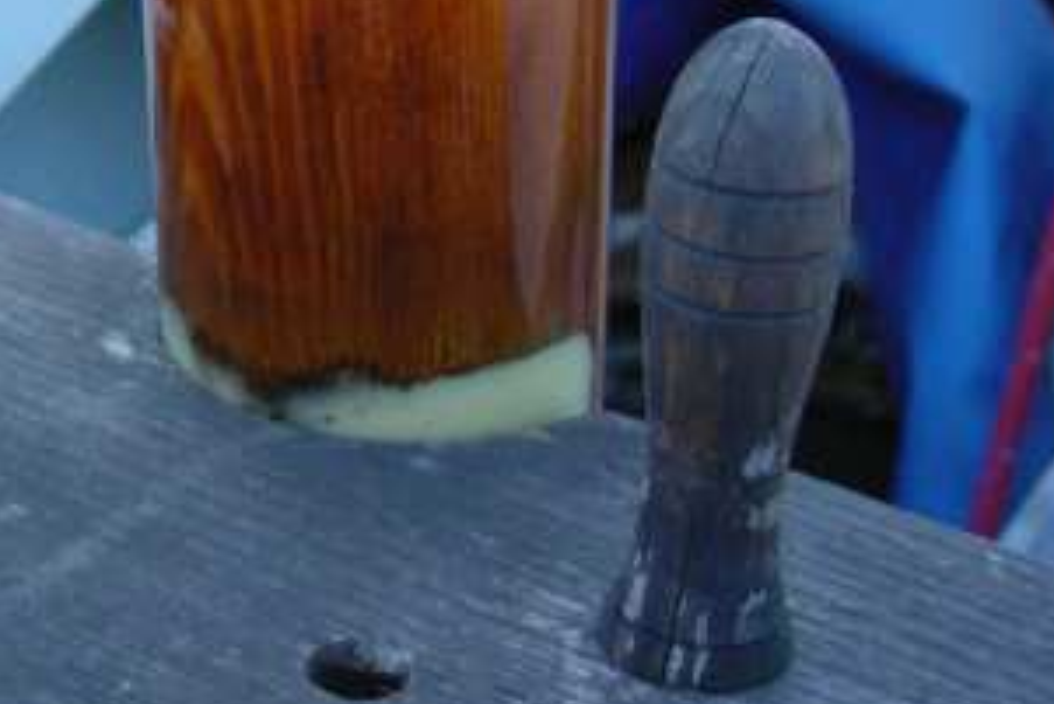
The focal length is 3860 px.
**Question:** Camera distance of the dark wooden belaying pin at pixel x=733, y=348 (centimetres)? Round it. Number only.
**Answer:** 59

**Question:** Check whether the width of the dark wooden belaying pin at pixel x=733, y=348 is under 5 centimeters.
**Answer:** Yes

